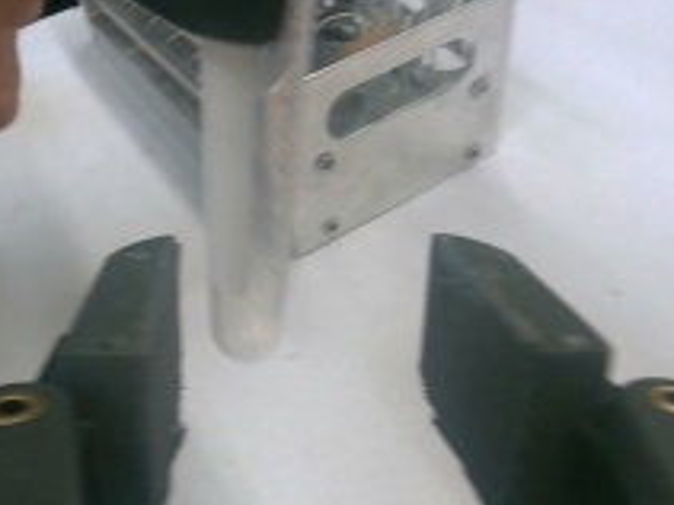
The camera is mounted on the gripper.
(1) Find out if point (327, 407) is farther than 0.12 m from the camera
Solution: Yes.
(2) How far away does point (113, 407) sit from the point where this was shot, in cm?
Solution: Estimated at 7 cm.
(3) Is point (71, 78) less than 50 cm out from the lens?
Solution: Yes.
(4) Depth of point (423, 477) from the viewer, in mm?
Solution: Estimated at 206 mm.
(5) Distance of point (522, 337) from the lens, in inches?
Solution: Close to 3 in.
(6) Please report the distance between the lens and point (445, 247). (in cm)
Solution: Approximately 10 cm.
